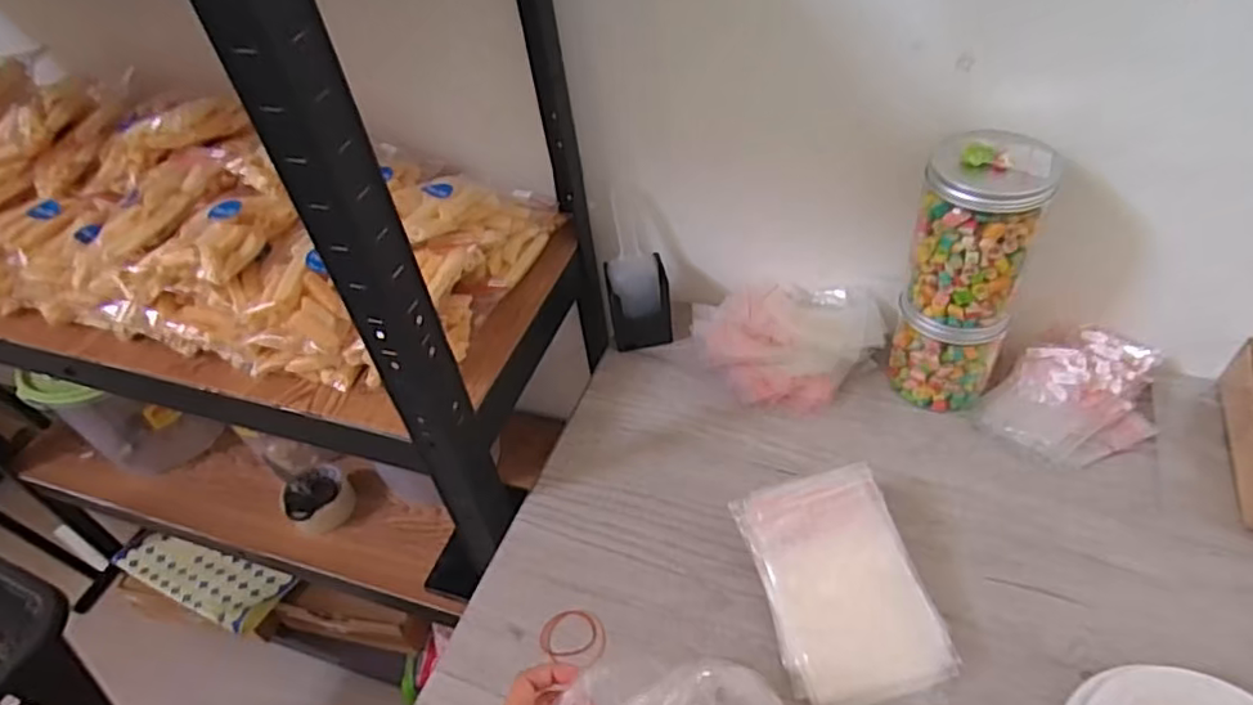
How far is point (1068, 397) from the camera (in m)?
0.601
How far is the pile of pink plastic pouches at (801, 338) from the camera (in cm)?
71.1
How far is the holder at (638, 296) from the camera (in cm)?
75.4
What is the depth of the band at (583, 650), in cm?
55.0
